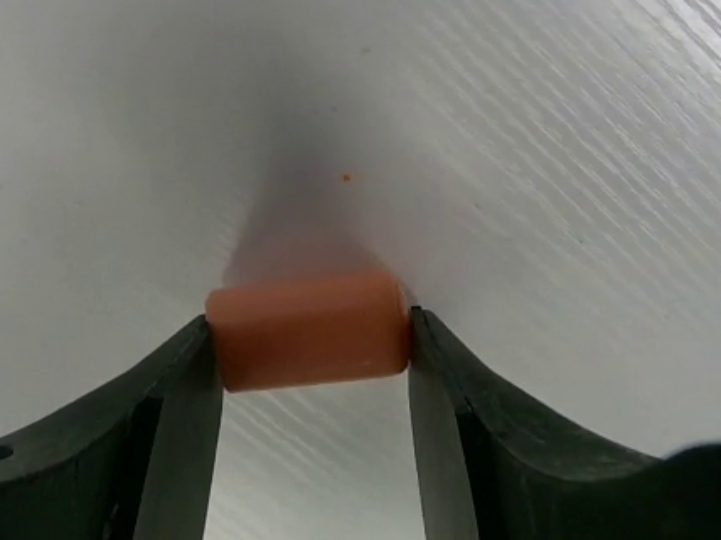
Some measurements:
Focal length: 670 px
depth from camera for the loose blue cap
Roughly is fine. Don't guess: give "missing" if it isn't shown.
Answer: missing
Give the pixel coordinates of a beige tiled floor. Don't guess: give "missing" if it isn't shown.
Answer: missing
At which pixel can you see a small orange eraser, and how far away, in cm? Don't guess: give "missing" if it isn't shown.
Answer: (307, 327), 14 cm
